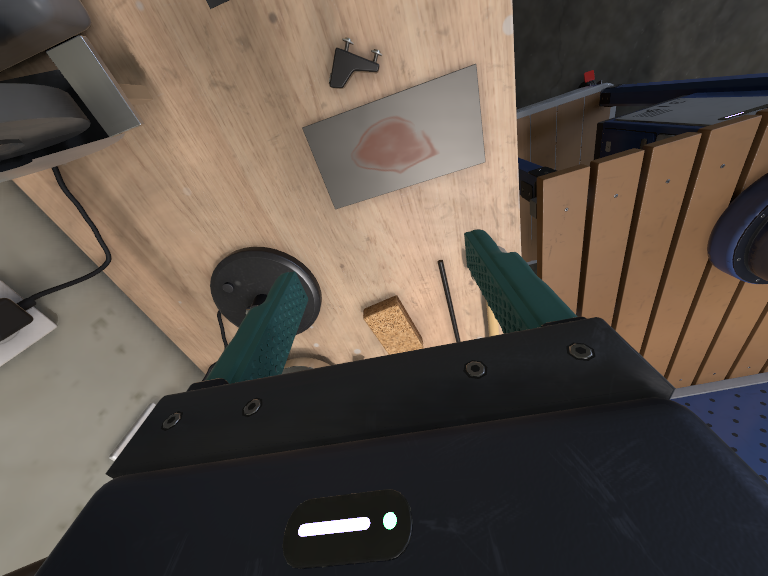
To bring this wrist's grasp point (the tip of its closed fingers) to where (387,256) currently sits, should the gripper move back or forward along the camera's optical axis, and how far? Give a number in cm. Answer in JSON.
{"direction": "forward", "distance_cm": 26.8}

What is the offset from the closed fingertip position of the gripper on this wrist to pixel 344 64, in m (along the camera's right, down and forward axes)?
(-0.038, -0.215, 0.130)

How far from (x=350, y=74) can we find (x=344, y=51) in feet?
0.061

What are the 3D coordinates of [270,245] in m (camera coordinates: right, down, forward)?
(-0.166, -0.062, 0.407)

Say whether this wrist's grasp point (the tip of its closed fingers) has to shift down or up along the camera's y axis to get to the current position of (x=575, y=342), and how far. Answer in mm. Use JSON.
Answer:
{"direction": "down", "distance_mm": 22}

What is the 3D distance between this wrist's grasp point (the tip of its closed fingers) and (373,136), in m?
0.241

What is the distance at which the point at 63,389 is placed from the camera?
35.3 centimetres

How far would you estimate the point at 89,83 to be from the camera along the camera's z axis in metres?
0.220

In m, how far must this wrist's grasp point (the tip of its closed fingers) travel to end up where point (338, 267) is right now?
0.286

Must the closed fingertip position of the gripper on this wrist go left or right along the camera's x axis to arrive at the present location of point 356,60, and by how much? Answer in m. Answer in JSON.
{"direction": "left", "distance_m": 0.026}

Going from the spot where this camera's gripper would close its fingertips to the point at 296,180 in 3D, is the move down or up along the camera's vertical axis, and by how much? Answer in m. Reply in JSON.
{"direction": "up", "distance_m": 0.127}

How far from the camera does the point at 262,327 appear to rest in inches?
4.48

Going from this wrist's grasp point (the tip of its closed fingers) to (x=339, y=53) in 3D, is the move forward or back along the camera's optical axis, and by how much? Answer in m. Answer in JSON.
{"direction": "forward", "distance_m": 0.125}

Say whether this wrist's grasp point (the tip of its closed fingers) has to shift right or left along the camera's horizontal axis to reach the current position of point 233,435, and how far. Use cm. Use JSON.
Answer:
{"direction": "left", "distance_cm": 3.0}

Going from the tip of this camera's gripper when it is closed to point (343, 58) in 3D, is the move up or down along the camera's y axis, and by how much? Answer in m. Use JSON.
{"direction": "up", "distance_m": 0.219}

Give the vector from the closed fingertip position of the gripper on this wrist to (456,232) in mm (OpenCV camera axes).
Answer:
(106, -69, 248)

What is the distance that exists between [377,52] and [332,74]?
0.050 meters

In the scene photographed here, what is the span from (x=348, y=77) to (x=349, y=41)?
2.9 centimetres

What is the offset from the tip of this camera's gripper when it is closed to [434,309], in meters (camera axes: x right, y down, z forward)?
(0.088, 0.048, 0.324)

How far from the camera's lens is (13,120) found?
191 mm
